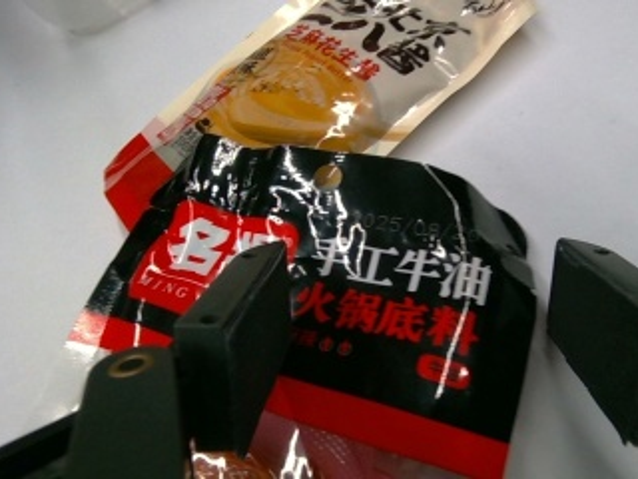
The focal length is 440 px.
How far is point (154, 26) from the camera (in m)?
0.212
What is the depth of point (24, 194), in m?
0.174
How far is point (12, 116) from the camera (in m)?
0.202
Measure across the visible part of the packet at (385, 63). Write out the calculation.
Actual size ≈ 14.7 cm
Edge pixels: (137, 136), (524, 23)
Size in the image = √((524 − 137)² + (136 − 23)²) = 403 px
